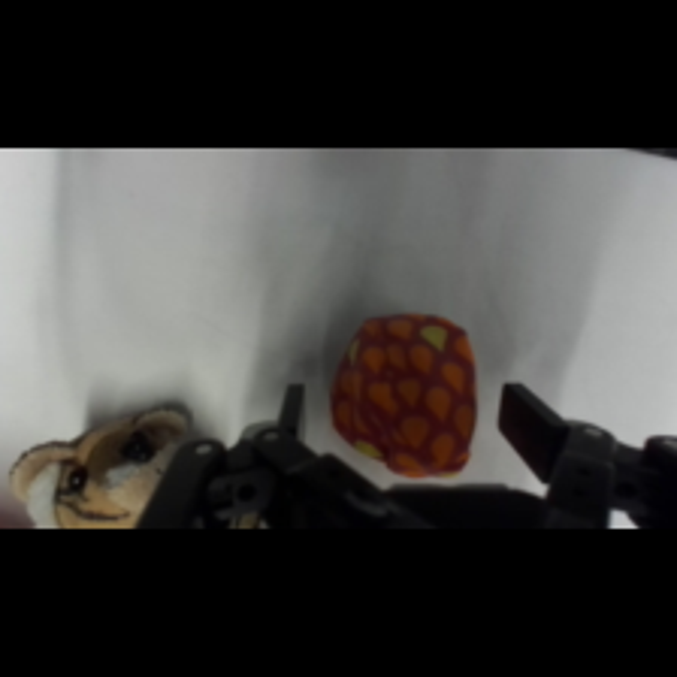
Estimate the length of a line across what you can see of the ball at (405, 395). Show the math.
Actual span: about 6.3 cm
Edge pixels: (330, 395), (476, 395)
Span in pixels = 476 - 330 = 146 px
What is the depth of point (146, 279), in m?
0.174
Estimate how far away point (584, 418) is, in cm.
19.1
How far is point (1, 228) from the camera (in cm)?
16.8
